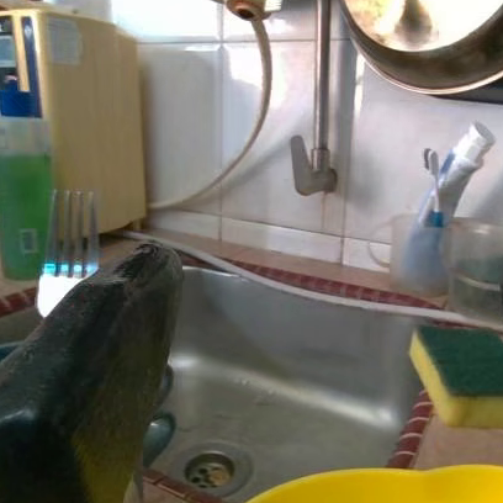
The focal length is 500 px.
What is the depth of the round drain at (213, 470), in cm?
52.1
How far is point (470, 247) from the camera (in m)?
0.46
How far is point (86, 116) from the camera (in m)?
0.62
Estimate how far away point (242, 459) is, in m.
0.52
